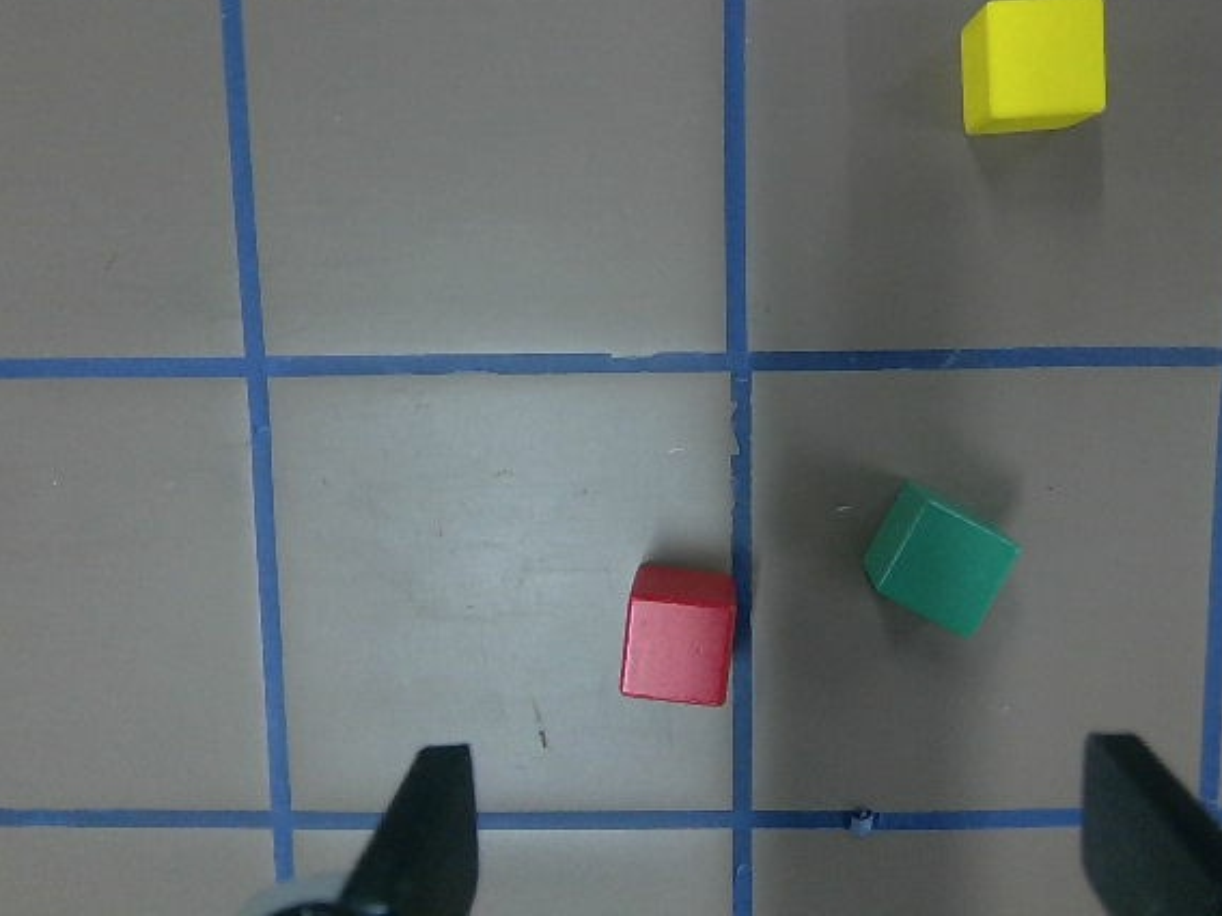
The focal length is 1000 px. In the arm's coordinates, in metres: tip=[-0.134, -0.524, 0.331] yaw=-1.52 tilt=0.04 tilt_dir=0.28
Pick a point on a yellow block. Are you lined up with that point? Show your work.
Yellow block: pixel (1035, 48)
Spot straight below the gripper: (730, 466)
Offset right in the image ≈ 0.132 m
Offset up in the image ≈ 0.184 m
Image right, in the arm's axes = (cos(yaw), sin(yaw)) = (cos(-1.52), sin(-1.52)) = (0.051, -0.999)
Image up, in the arm's axes = (-sin(yaw), cos(yaw)) = (0.999, 0.051)
Move = offset right * image right + offset up * image up = 0.132 * (0.051, -0.999) + 0.184 * (0.999, 0.051) = (0.191, -0.122) m
Target = tip + move = (-0.134, -0.524) + (0.191, -0.122) = (0.057, -0.646) m
Distance to move = sqrt(0.191^2 + (-0.122)^2) = 0.227 m
Lined up (within 0.02 m)? 0.227 >= 0.02, so no
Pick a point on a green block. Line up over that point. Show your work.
Green block: pixel (938, 561)
Spot straight below the gripper: (730, 466)
Offset right in the image ≈ 0.091 m
Offset up in the image ≈ -0.038 m
Image right, in the arm's axes = (cos(yaw), sin(yaw)) = (cos(-1.52), sin(-1.52)) = (0.051, -0.999)
Image up, in the arm's axes = (-sin(yaw), cos(yaw)) = (0.999, 0.051)
Move = offset right * image right + offset up * image up = 0.091 * (0.051, -0.999) + (-0.038) * (0.999, 0.051) = (-0.033, -0.093) m
Target = tip + move = (-0.134, -0.524) + (-0.033, -0.093) = (-0.167, -0.617) m
Distance to move = sqrt((-0.033)^2 + (-0.093)^2) = 0.099 m
Lined up before moving (within 0.02 m)? 0.099 >= 0.02, so no
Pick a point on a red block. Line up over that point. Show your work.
Red block: pixel (679, 619)
Spot straight below the gripper: (730, 466)
Offset right in the image ≈ -0.025 m
Offset up in the image ≈ -0.063 m
Image right, in the arm's axes = (cos(yaw), sin(yaw)) = (cos(-1.52), sin(-1.52)) = (0.051, -0.999)
Image up, in the arm's axes = (-sin(yaw), cos(yaw)) = (0.999, 0.051)
Move = offset right * image right + offset up * image up = -0.025 * (0.051, -0.999) + (-0.063) * (0.999, 0.051) = (-0.064, 0.022) m
Target = tip + move = (-0.134, -0.524) + (-0.064, 0.022) = (-0.198, -0.502) m
Distance to move = sqrt((-0.064)^2 + 0.022^2) = 0.068 m
Lined up before moving (within 0.02 m)? 0.068 >= 0.02, so no
